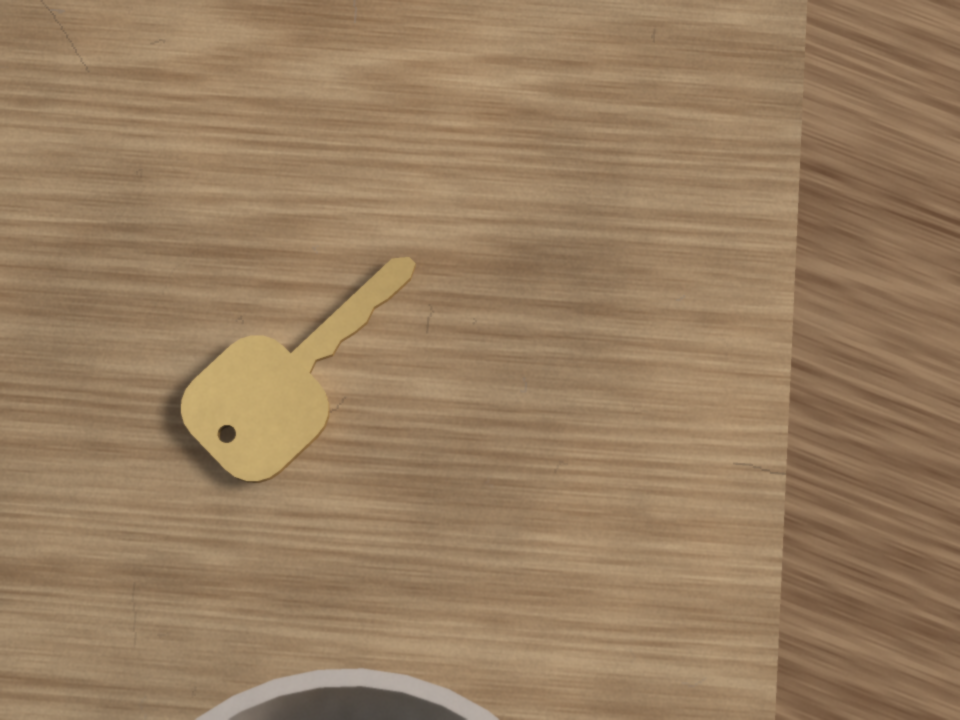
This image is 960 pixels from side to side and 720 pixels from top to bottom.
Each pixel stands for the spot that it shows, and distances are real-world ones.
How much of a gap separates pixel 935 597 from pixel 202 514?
0.525 feet

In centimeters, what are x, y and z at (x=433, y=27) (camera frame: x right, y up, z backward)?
(-1.1, 7.6, -42.2)

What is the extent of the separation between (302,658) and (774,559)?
0.341ft

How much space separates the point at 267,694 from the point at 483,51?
167 millimetres

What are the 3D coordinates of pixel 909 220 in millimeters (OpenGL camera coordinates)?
(96, 31, -416)

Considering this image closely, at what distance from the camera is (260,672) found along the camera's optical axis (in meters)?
0.396

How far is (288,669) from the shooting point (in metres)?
0.397

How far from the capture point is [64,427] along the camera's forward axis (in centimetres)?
40.5

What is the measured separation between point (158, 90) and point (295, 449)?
89 mm

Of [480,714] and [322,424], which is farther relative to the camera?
[322,424]

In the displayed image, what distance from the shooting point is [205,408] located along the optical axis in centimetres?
40.2

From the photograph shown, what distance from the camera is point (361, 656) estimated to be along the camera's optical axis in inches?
15.64

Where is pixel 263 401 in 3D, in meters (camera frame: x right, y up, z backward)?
(-0.047, -0.009, -0.403)

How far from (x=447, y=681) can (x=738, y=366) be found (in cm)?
9.4

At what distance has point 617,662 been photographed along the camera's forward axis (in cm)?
39.7

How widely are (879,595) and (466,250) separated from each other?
4.63 inches

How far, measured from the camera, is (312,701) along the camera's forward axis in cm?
33.1

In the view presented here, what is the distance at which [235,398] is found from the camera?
0.403 m

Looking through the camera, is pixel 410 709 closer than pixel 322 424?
Yes

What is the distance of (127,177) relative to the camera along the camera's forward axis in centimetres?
41.5

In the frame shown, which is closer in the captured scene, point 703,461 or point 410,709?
point 410,709
